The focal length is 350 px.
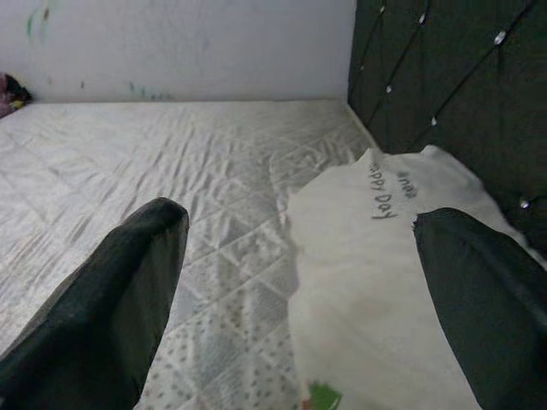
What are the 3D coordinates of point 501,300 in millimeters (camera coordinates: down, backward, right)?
(19, -68, 45)

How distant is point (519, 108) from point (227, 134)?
0.817 m

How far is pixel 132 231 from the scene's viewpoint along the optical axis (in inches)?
2.95

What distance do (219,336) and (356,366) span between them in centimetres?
24.6

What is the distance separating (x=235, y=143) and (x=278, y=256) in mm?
509

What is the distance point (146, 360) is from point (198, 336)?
0.485 metres

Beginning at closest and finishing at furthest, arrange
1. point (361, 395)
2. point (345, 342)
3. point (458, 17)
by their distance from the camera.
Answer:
point (361, 395) < point (345, 342) < point (458, 17)

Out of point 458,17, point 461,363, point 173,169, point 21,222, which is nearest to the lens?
point 461,363

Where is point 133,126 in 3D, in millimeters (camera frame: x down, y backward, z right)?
(-257, -1195, -478)

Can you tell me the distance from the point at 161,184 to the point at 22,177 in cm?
37.6

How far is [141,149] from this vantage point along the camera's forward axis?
1.041 metres

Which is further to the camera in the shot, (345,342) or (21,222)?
(21,222)

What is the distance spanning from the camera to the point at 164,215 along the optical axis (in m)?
0.086

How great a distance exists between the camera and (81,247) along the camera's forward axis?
683 millimetres

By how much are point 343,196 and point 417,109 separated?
36.7 cm

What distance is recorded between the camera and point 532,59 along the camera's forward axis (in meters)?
0.467

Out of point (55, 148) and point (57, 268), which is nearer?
point (57, 268)

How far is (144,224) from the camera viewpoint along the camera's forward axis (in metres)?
0.079

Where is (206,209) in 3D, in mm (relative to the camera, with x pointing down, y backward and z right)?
(18, -790, -151)

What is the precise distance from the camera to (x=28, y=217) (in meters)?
0.768

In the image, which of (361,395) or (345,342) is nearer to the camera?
(361,395)

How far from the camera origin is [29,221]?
2.472ft

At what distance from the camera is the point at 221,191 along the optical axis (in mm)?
854
